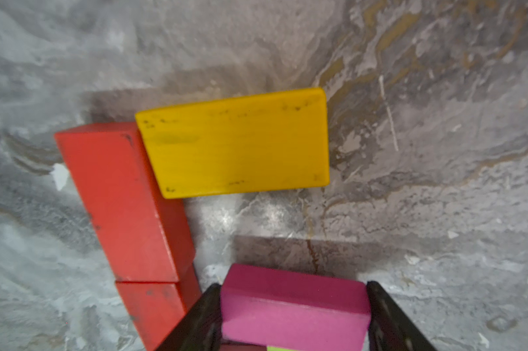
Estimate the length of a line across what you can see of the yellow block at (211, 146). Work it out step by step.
Physical size: about 5.8 cm
Edge pixels: (147, 153), (327, 136)
Apparent size = sqrt((327 - 147)^2 + (153 - 136)^2) = 181 px
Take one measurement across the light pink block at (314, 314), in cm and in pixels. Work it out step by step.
Physical size: about 5.7 cm
Edge pixels: (220, 300), (368, 322)
Apparent size = sqrt((368 - 220)^2 + (322 - 300)^2) = 150 px
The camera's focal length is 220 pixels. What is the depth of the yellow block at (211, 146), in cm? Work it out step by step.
Distance = focal length * physical size / apparent size = 220 * 5.8 / 181 = 7.0 cm
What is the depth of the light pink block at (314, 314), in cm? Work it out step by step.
Distance = focal length * physical size / apparent size = 220 * 5.7 / 150 = 8.4 cm
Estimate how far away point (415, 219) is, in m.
0.09
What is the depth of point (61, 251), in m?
0.11
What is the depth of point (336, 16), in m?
0.07
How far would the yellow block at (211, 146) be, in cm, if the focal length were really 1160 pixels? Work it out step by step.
Distance = focal length * physical size / apparent size = 1160 * 5.8 / 181 = 37.2 cm
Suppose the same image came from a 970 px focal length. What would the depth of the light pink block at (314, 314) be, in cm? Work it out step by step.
Distance = focal length * physical size / apparent size = 970 * 5.7 / 150 = 36.9 cm
